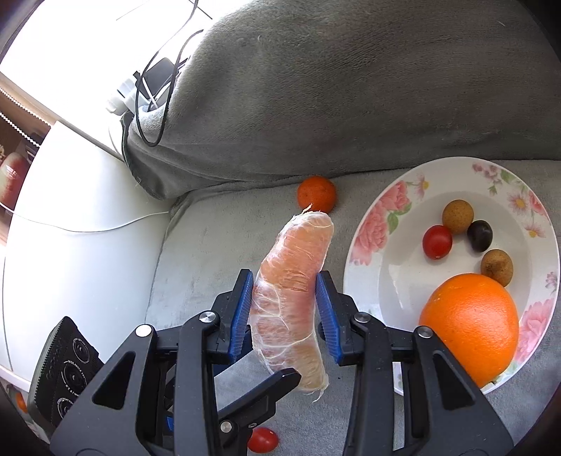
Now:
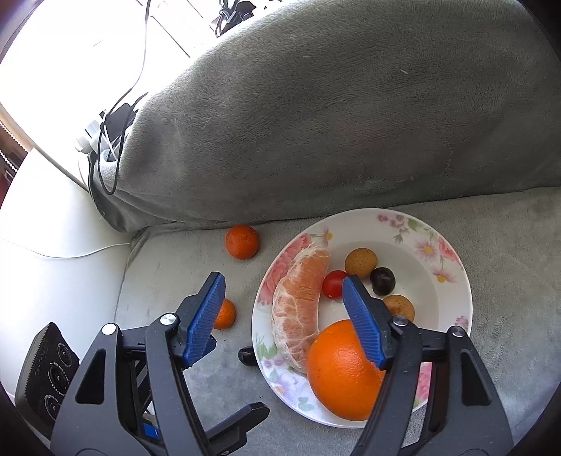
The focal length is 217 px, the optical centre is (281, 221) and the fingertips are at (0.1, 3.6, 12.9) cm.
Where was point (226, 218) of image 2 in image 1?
[294, 171]
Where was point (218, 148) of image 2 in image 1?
[313, 72]
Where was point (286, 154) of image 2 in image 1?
[385, 89]
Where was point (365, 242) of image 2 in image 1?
[461, 192]
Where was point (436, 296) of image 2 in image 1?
[528, 251]
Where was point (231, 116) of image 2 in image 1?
[336, 35]
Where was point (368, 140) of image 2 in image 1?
[466, 84]
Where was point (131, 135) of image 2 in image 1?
[191, 64]
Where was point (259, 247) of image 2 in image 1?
[337, 201]
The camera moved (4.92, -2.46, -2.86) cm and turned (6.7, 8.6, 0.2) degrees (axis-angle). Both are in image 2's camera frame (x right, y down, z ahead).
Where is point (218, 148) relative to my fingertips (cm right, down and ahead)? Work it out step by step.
Match in image 1: (313, 72)
Lens distortion: too large to triangulate
Depth ≈ 15.4 cm
Right of the camera ≈ -4.9 cm
Down from the camera ≈ -5.6 cm
From the fingertips = (right, down, depth) - fingertips = (-4.9, -5.6, 15.4) - (0.1, 3.6, 12.9) = (-5.0, -9.2, 2.5) cm
Between the fingers? no
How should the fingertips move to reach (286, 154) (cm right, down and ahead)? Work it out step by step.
Match in image 1: (385, 89)
Lens distortion: too large to triangulate
Depth ≈ 16.2 cm
Right of the camera ≈ 0.4 cm
Down from the camera ≈ -5.2 cm
From the fingertips = (right, down, depth) - fingertips = (0.4, -5.2, 16.2) - (0.1, 3.6, 12.9) = (0.3, -8.8, 3.3) cm
Between the fingers? no
